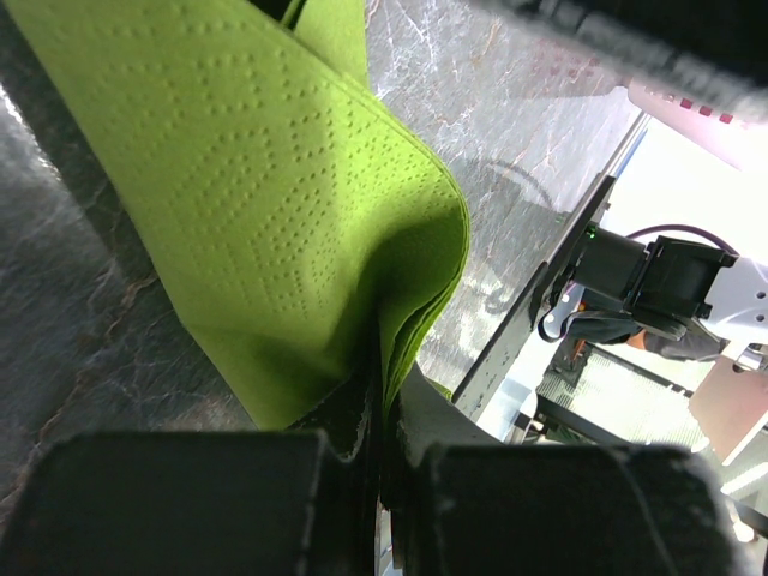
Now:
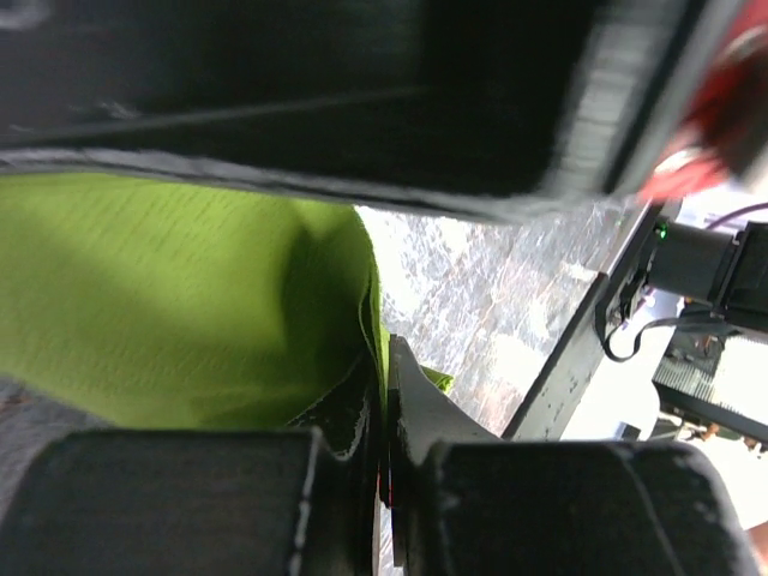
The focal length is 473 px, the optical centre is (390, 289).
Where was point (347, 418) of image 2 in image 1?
on the gripper
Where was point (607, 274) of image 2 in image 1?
[547, 262]
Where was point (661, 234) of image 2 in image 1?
[591, 236]
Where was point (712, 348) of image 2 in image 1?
[577, 363]
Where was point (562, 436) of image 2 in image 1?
[486, 406]
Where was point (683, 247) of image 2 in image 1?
[606, 250]
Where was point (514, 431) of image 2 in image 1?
[463, 389]
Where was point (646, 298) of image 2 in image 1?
[567, 292]
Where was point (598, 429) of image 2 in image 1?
[505, 409]
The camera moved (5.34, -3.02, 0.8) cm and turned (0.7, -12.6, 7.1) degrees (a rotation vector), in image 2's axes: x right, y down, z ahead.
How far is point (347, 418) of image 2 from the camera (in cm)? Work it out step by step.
Match in image 1: it moves with the camera, so can't triangulate
Estimated depth: about 8.3 cm
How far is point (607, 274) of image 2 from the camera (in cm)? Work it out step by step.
Match in image 1: (547, 262)
Lens distortion: small
With the camera's turn undone = (547, 262) rotated by (-0.7, 12.6, -7.1) degrees = (668, 237)
Parallax in x = 668 - 607 = 61 px
Pixels from centre = 668 - 390 = 278 px
Depth = (focal length * move right - pixels from centre * move ahead) / parallax = (473 * 5.34 - 278 * 0.8) / 61 = (2525.82 - 222.4) / 61 = 2303.42 / 61 = 37.8 cm
